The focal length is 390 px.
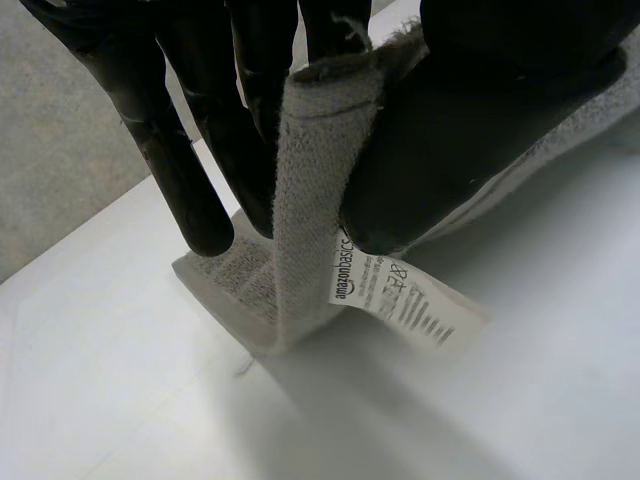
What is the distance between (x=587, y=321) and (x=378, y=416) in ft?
0.395

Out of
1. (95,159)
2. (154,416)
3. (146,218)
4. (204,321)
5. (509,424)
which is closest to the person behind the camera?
(509,424)

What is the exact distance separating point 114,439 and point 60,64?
590 mm

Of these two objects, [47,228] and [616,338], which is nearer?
[616,338]

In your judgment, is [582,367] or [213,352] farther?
[213,352]

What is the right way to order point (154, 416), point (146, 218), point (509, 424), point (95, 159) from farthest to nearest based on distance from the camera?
point (95, 159), point (146, 218), point (154, 416), point (509, 424)

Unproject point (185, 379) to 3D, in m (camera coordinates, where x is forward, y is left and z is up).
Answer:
(0.283, 0.098, -0.099)

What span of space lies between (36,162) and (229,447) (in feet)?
2.021

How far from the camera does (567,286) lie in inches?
8.72

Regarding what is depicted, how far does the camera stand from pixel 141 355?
328 millimetres

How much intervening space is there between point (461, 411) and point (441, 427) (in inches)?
0.51

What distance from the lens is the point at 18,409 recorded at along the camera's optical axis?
1.152ft

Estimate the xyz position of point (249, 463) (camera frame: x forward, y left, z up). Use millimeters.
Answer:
(215, 39, -122)

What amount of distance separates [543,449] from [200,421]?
0.193 metres

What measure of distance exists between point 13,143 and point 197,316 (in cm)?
50.5

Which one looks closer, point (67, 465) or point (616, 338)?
point (616, 338)

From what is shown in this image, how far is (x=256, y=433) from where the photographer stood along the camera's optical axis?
227 millimetres

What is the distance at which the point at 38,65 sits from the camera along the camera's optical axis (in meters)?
0.589

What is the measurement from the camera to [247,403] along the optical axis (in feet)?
0.804

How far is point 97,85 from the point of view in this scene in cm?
63.6

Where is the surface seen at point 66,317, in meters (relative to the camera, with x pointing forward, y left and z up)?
(0.446, 0.291, -0.085)

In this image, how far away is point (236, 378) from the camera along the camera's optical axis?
0.264 metres

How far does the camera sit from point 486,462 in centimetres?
17.5
